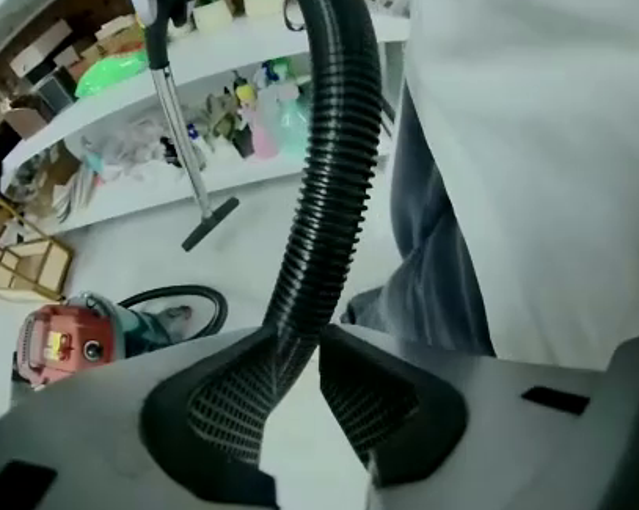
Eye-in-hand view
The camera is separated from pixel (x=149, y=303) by 31.1in.
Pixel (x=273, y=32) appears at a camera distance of 17.4in.
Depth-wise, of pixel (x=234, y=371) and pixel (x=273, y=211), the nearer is pixel (x=234, y=371).
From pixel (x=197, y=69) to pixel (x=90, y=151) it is 34.2in.
